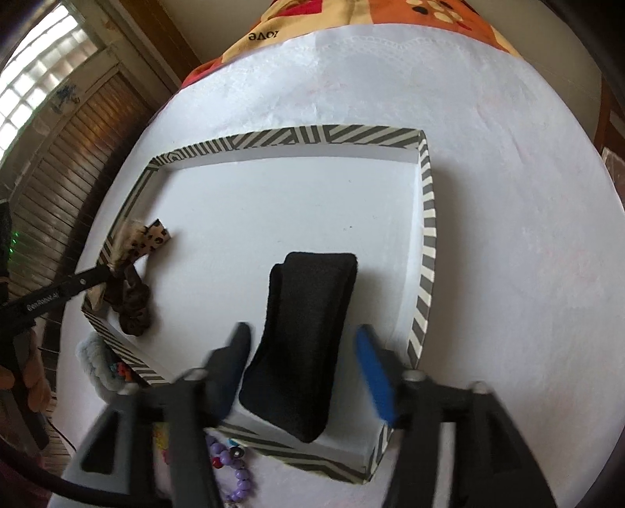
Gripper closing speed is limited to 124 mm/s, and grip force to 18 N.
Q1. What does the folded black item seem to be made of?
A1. It seems to be made of soft fabric.

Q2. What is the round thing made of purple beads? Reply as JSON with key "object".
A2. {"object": "bracelet"}

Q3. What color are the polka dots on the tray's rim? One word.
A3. Stripes

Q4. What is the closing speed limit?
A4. 124 mm/s

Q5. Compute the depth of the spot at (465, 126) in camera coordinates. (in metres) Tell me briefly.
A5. Depth: 0.172 metres.

